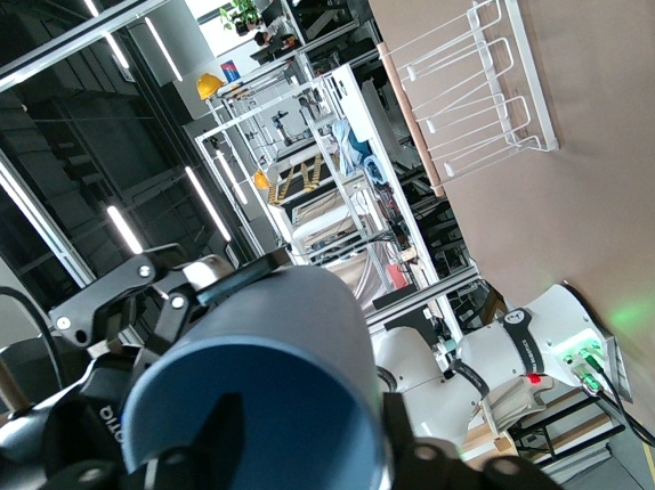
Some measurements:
(1) What's the depth of the surface at (543,79) in this frame? I need it in cm.
Solution: Around 61.2 cm.
(2) Between the surface at (185,296) and the surface at (443,148), which is at greater depth?
Solution: The surface at (443,148) is the more distant one.
(3) Depth reading at the surface at (445,115)? I need it in cm.
Solution: It's roughly 103.2 cm from the lens.
(4) What distance is the surface at (651,357) from the camera at? I need it in cm.
Solution: Depth: 65.9 cm.
(5) what depth is the surface at (345,345) at
I need it in cm.
Solution: Estimated at 14.1 cm.
